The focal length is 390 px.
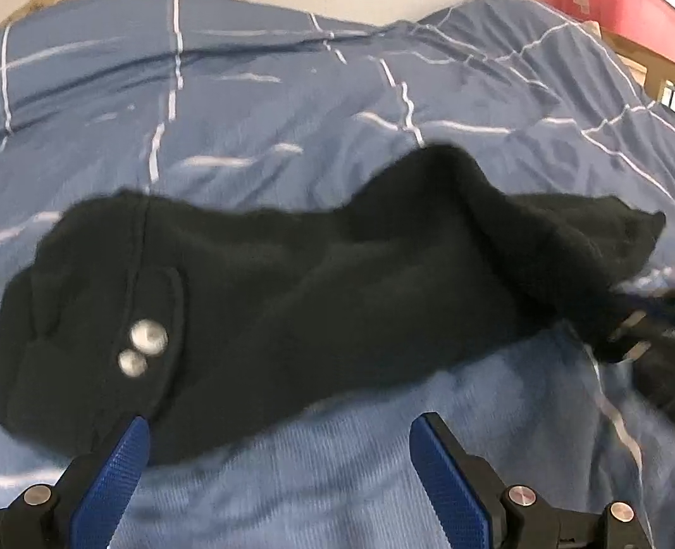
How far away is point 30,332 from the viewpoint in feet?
0.542

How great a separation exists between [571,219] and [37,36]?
32.64 inches

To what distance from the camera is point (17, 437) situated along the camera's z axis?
0.133 meters

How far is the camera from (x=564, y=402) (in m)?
0.193

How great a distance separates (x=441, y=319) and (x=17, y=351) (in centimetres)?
23.4

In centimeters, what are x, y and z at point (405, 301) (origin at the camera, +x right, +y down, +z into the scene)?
(3.7, 1.4, 20.6)

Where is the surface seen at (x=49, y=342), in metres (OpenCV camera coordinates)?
(-0.154, 0.034, 0.165)

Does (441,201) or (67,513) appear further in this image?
(441,201)

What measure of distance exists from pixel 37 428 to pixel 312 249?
189mm

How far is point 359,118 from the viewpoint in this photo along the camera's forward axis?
0.402 m

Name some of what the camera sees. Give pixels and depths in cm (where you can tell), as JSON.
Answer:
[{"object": "red bin", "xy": [611, 2]}, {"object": "blue checked duvet", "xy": [283, 546], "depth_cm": 13.9}]

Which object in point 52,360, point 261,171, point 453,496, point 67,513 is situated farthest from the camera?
point 261,171

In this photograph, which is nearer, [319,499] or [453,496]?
[453,496]

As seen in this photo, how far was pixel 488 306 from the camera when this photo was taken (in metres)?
0.209

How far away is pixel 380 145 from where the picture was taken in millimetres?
394

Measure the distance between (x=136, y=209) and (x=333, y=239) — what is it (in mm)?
123

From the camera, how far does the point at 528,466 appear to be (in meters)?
0.171

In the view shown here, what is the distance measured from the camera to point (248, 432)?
148 millimetres
